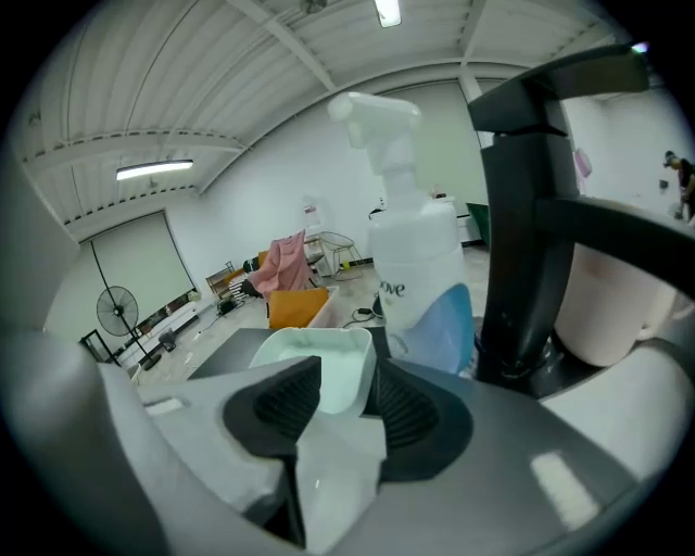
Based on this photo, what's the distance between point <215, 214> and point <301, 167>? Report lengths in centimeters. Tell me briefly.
The estimated distance from point <301, 167> to point <215, 214> is 267.2 cm.
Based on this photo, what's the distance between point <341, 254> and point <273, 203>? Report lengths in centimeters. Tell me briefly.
The estimated distance from point <273, 203> to point <341, 254> is 162.2 cm.
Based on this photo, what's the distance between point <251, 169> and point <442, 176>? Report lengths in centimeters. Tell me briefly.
The estimated distance from point <442, 176> to point <251, 169> is 337.3 cm.
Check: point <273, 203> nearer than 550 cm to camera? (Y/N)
Y.
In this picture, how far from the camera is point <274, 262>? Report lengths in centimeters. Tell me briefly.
Point <274, 262> is at a depth of 210.2 cm.
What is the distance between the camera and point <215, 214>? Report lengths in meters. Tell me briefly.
From the lens, point <215, 214> is about 3.239 m away.
